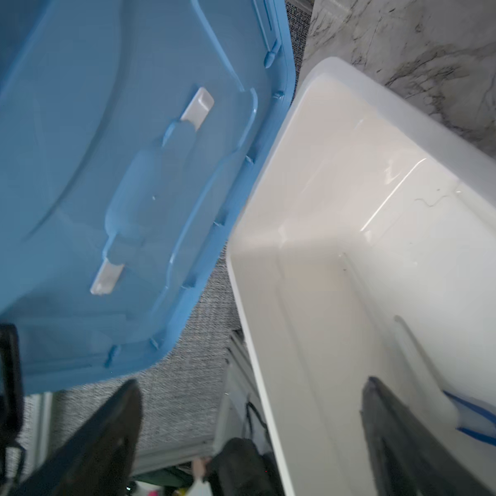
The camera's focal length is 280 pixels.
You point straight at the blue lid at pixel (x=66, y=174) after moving 10.2 centimeters to the left and 4.6 centimeters up.
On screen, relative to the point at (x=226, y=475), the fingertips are higher.
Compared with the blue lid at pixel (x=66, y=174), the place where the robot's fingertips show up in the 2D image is lower.
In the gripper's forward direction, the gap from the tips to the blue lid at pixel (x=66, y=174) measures 9.9 centimeters.
